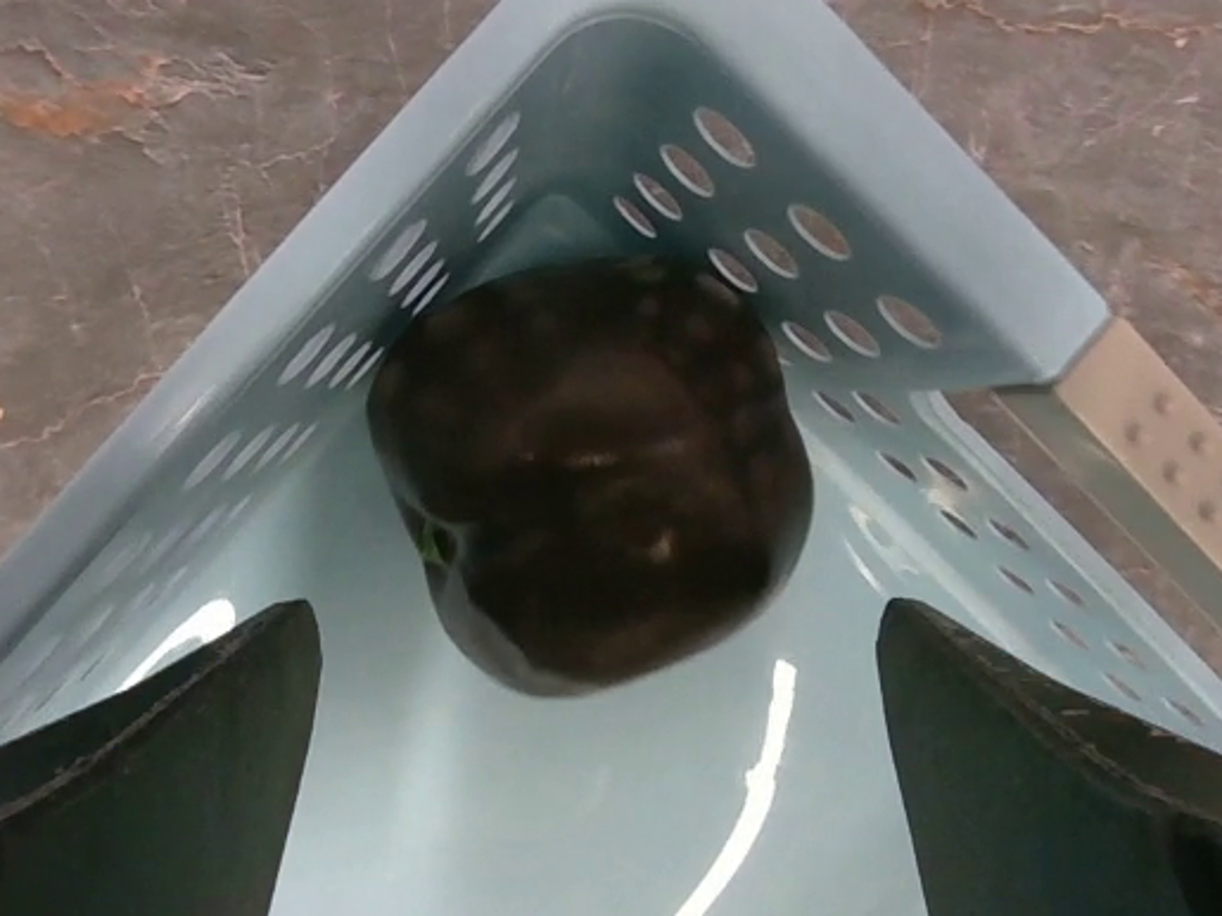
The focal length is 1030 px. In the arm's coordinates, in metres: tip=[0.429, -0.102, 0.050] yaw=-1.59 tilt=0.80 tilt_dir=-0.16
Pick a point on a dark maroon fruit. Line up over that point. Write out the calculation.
Dark maroon fruit: at (577, 414)
Spot straight below the gripper: (598, 628)
Offset right in the image ≈ -0.005 m
Offset up in the image ≈ 0.031 m
Image right, in the arm's axes = (cos(yaw), sin(yaw)) = (cos(-1.59), sin(-1.59)) = (-0.019, -1.000)
Image up, in the arm's axes = (-sin(yaw), cos(yaw)) = (1.000, -0.019)
Move = offset right × image right + offset up × image up = -0.005 × (-0.019, -1.000) + 0.031 × (1.000, -0.019) = (0.031, 0.004) m
Goal = tip + move = (0.429, -0.102) + (0.031, 0.004) = (0.460, -0.098) m
Length of the move = √(0.031² + 0.004²) = 0.031 m
Lined up before moving (within 0.02 m)? 0.031 ≥ 0.02, so no
